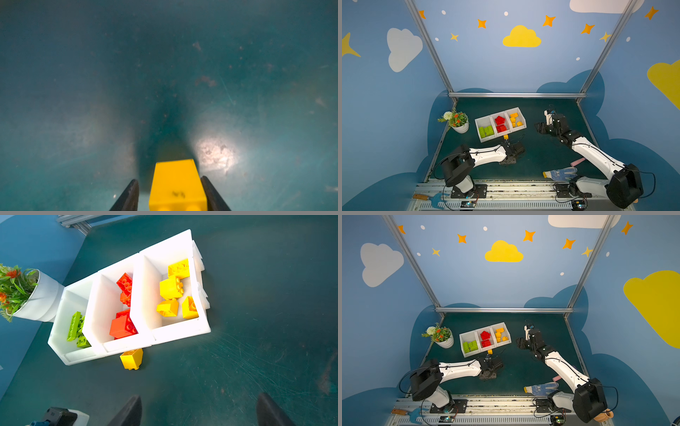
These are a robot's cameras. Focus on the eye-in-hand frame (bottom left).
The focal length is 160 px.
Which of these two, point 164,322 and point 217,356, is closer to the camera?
point 217,356

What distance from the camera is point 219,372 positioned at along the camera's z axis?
0.846ft

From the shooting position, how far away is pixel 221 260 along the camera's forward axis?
0.327 m

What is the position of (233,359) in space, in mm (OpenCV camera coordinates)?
(108, 60, 252)

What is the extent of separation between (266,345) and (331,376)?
0.083 m

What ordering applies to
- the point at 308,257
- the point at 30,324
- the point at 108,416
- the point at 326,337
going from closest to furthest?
the point at 326,337
the point at 308,257
the point at 108,416
the point at 30,324

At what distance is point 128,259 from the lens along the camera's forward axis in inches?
14.22

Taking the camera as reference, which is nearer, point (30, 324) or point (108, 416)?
point (108, 416)

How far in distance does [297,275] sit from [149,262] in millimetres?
288

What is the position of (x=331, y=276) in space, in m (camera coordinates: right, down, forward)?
(0.254, -0.064, 0.212)

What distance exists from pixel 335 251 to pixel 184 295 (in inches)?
10.78

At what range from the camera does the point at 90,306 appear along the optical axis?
0.367m

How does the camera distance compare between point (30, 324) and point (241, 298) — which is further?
point (30, 324)

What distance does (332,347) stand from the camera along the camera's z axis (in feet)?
0.621

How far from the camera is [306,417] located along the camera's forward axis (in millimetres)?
185

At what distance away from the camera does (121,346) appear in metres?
0.341

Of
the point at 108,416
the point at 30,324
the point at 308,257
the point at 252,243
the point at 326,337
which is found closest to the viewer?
the point at 326,337

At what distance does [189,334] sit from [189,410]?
4.55 inches

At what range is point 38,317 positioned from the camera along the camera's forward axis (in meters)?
0.480

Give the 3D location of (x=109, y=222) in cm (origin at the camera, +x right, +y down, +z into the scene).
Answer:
(-22.7, -36.0, 64.6)

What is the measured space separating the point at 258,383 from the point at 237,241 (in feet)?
0.885

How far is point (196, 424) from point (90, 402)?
248 mm

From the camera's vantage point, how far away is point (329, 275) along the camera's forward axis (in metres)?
0.214
